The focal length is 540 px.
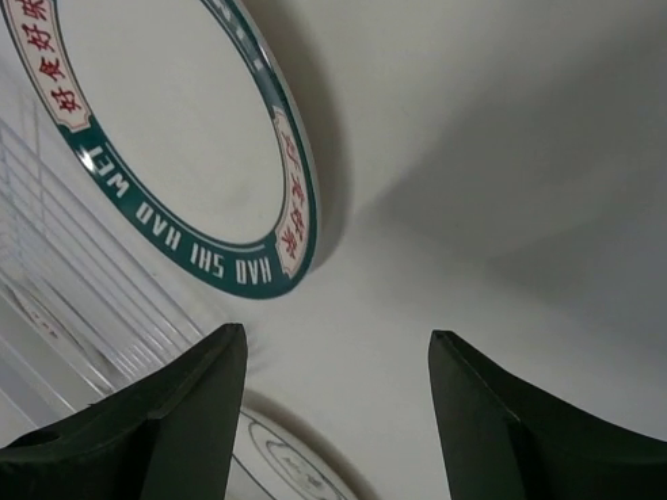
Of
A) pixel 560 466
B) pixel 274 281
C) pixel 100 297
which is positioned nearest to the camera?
pixel 560 466

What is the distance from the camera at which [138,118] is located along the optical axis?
25.4 centimetres

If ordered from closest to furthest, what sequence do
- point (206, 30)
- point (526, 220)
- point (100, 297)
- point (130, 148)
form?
point (526, 220)
point (206, 30)
point (130, 148)
point (100, 297)

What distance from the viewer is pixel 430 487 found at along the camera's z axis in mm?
298

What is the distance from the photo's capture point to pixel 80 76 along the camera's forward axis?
10.33 inches

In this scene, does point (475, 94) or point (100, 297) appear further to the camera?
point (100, 297)

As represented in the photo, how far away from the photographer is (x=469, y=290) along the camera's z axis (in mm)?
179

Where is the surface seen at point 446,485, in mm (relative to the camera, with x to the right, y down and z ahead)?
(61, 128, 283)

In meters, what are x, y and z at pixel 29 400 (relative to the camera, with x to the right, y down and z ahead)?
(-0.540, 0.267, 0.940)

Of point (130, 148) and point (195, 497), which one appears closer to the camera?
point (195, 497)

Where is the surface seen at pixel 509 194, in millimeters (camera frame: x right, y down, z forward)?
(48, -15, 146)

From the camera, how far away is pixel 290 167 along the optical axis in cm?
19.0

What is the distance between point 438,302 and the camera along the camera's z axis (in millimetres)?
194

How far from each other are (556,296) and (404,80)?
0.251ft

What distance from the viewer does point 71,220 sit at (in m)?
0.43

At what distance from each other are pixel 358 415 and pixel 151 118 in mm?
190

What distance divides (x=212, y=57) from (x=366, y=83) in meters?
0.07

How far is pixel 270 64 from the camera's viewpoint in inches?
6.14

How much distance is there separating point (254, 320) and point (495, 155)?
0.20m

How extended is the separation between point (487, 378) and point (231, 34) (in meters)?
0.14

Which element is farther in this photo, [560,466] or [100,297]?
[100,297]

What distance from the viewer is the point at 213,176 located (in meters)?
0.24

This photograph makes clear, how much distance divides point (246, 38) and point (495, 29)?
0.252 ft
